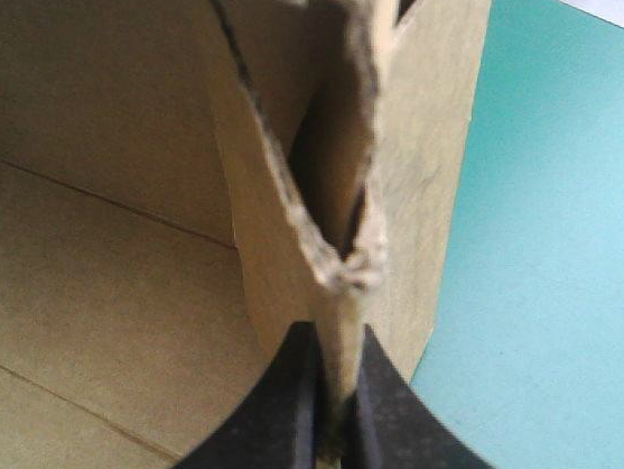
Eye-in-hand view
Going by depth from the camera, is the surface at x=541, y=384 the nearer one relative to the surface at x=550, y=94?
yep
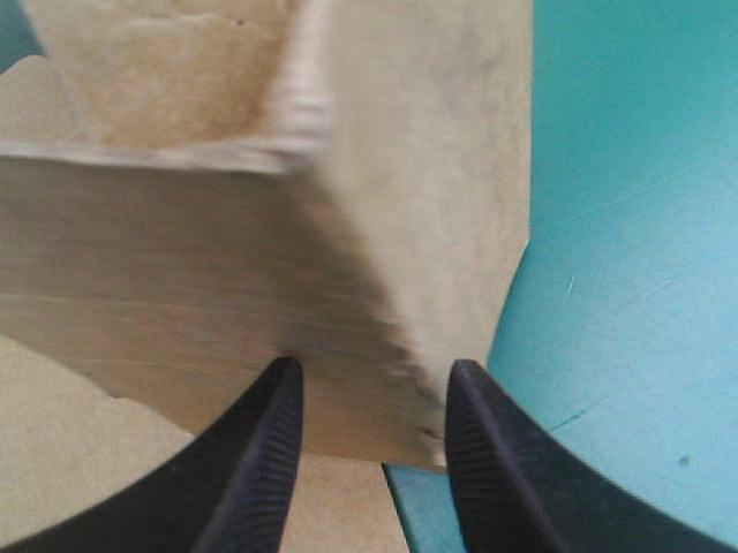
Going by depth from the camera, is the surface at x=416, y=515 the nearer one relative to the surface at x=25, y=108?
yep
